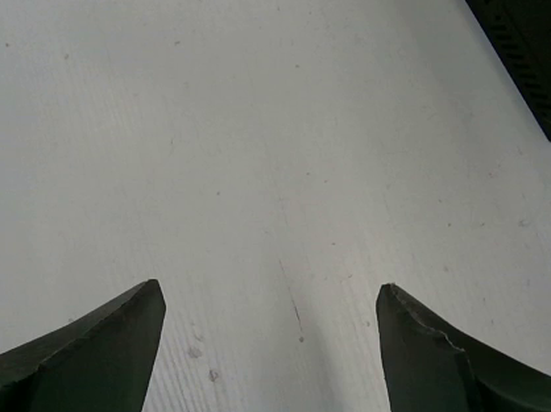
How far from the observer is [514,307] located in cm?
25.7

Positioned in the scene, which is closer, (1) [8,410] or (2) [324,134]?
(1) [8,410]

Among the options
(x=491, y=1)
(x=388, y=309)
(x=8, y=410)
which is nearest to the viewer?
(x=8, y=410)

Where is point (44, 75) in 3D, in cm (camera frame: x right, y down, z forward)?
(-13.5, -7.6, 31.0)

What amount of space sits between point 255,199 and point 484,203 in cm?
12.3

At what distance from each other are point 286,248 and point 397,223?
6.0 cm

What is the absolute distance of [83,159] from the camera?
29.4 cm

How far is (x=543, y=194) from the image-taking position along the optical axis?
10.70 inches

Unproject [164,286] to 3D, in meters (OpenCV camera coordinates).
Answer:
(-0.059, 0.043, 0.272)

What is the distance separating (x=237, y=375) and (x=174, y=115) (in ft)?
0.485

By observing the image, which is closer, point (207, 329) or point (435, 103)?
point (207, 329)

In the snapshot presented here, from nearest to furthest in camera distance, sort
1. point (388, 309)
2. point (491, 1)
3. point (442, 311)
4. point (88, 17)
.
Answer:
point (388, 309), point (442, 311), point (491, 1), point (88, 17)

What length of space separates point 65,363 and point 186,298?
0.184 meters

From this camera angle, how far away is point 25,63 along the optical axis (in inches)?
12.31

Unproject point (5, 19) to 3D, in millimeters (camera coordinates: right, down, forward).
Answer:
(-163, -113, 322)

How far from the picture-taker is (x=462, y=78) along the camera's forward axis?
11.51 inches

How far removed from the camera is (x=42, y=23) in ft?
1.047

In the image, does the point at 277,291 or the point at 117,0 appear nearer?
the point at 277,291

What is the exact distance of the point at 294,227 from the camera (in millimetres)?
276

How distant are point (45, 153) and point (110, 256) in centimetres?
7.2

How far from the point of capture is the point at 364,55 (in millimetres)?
300

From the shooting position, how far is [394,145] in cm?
28.4
